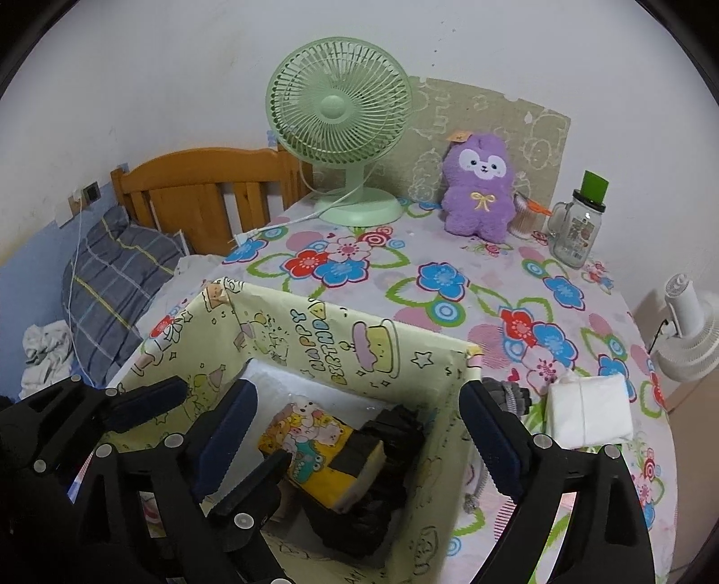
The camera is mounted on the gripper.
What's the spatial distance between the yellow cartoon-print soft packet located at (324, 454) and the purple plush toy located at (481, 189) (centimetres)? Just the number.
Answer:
46.7
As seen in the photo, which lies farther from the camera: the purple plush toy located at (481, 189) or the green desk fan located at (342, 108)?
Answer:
purple plush toy
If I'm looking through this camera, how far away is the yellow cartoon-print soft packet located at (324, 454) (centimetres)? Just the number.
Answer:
14.0
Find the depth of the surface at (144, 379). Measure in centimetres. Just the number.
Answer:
13.7
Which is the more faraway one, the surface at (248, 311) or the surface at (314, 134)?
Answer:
surface at (314, 134)
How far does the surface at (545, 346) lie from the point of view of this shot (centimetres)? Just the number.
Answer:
27.7
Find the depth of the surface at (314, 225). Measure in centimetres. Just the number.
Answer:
48.0
